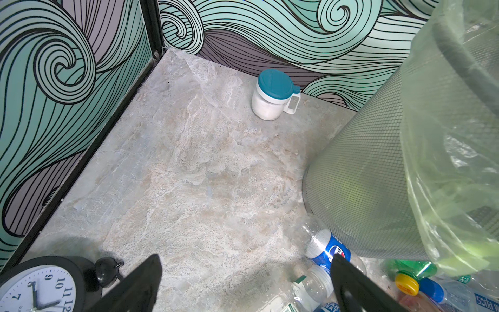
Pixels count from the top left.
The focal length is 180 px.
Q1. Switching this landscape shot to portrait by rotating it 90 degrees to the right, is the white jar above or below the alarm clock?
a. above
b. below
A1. b

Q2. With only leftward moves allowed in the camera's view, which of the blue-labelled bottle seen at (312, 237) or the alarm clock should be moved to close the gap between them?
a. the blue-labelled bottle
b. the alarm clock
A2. a

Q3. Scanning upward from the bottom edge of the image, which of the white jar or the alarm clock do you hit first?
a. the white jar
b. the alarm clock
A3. b

